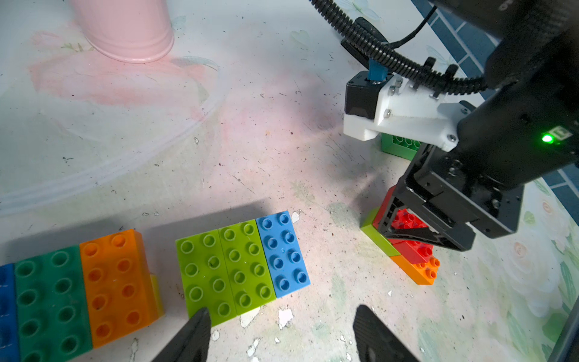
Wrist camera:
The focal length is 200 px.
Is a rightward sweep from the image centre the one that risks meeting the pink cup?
no
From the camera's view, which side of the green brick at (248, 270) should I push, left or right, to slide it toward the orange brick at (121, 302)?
right
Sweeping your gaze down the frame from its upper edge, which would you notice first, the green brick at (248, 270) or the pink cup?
the pink cup
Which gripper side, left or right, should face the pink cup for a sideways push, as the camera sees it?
left
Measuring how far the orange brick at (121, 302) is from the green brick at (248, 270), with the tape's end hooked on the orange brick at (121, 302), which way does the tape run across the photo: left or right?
right
